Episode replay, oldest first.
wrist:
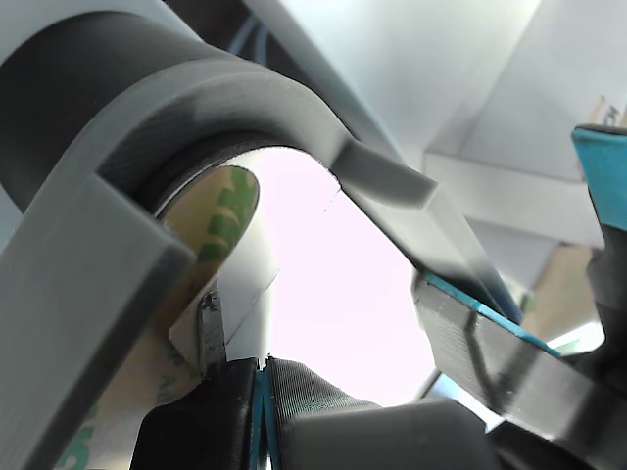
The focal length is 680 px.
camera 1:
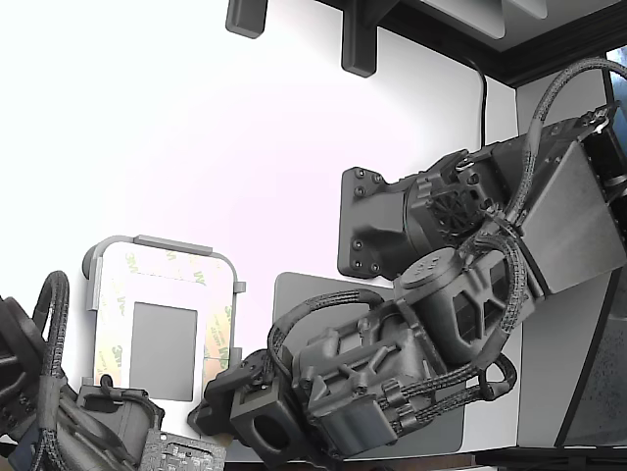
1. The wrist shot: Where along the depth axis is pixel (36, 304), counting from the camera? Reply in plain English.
Measured from the camera, pixel (36, 304) is 8.6 centimeters away.
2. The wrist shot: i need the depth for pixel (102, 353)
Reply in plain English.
Along the camera's viewing axis, pixel (102, 353) is 8.0 centimeters out.
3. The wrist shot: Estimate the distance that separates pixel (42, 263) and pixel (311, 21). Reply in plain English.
Taking depth into account, pixel (42, 263) and pixel (311, 21) are 17.8 centimeters apart.
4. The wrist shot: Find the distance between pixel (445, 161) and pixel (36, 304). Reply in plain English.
The distance of pixel (445, 161) from pixel (36, 304) is about 27.0 centimeters.
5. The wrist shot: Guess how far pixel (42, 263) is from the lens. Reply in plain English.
The estimated depth of pixel (42, 263) from the camera is 8.8 centimeters.
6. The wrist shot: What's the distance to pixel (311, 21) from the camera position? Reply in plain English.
The distance between the lens and pixel (311, 21) is 23.9 centimeters.
